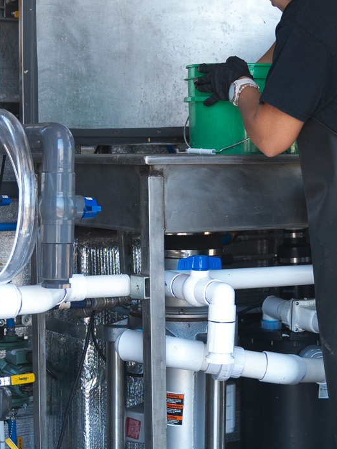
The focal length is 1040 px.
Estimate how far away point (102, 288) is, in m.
2.299
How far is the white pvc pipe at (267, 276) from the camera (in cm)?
250.9
